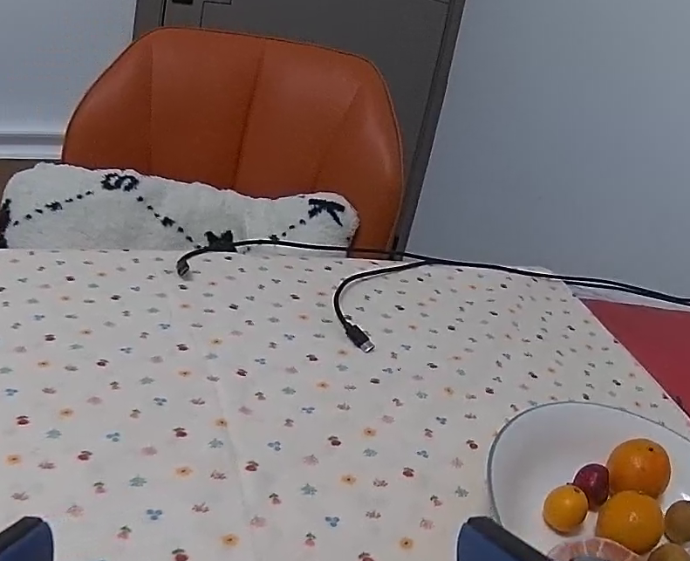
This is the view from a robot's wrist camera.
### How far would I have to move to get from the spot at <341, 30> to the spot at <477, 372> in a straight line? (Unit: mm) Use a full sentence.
From the spot at <341, 30> to the spot at <477, 372> it is 1422 mm.

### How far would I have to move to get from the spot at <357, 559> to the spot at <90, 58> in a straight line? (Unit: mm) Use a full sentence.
From the spot at <357, 559> to the spot at <90, 58> it is 1546 mm.

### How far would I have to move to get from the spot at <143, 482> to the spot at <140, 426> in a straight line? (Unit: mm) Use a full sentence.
From the spot at <143, 482> to the spot at <140, 426> it is 44 mm.

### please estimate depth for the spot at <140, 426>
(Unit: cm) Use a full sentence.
The spot at <140, 426> is at a depth of 33.3 cm.

